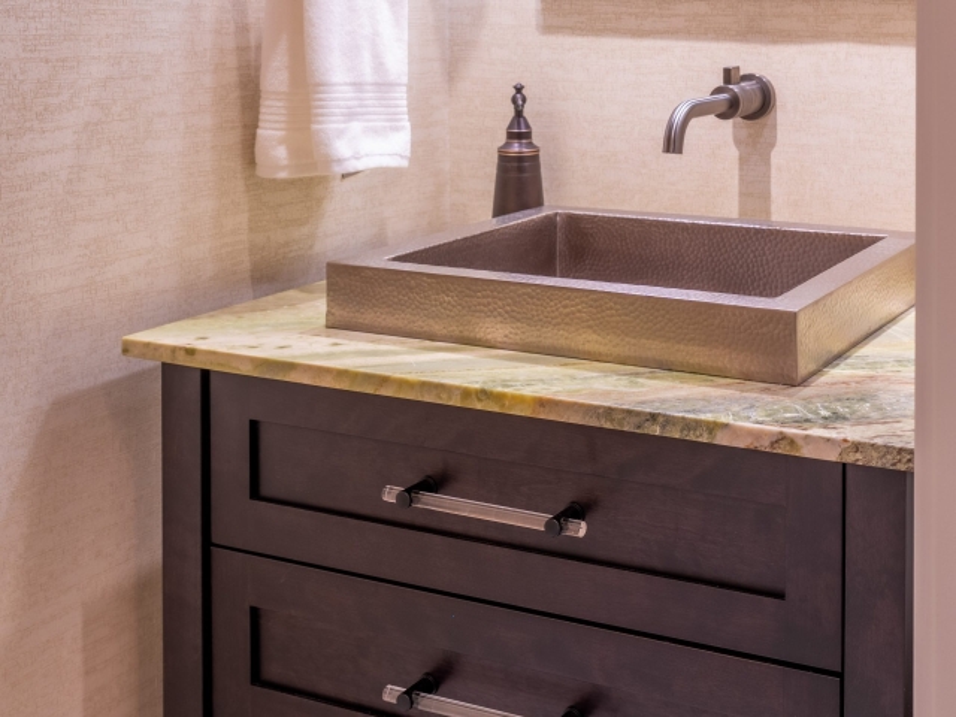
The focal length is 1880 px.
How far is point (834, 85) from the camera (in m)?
1.980
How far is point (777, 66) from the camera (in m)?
2.003
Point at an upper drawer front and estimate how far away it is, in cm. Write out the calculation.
Pixel: (625, 486)
Edges: (212, 450), (840, 571)
Size in pixels = sqrt((840 - 212)^2 + (571 - 450)^2) = 640 px
Real size ≈ 52.9 cm
Distance from the camera = focal length * real size / size in pixels = 1880 * 52.9 / 640 = 155.4 cm
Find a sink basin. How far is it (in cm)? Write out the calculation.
Pixel: (637, 289)
Edges: (332, 284), (914, 293)
Size in pixels = sqrt((914 - 332)^2 + (293 - 284)^2) = 582 px
Real size ≈ 52.4 cm
Distance from the camera = focal length * real size / size in pixels = 1880 * 52.4 / 582 = 169.3 cm
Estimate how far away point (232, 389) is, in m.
1.687
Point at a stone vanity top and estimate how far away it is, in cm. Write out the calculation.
Pixel: (565, 384)
Edges: (129, 336), (911, 420)
Size in pixels = sqrt((911 - 129)^2 + (420 - 336)^2) = 786 px
Real size ≈ 65.0 cm
Distance from the camera = focal length * real size / size in pixels = 1880 * 65.0 / 786 = 155.5 cm
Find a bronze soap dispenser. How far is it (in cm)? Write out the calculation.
Pixel: (519, 165)
Edges: (516, 211), (522, 84)
Size in pixels = sqrt((522 - 516)^2 + (211 - 84)^2) = 127 px
Real size ≈ 14.0 cm
Distance from the camera = focal length * real size / size in pixels = 1880 * 14.0 / 127 = 207.2 cm
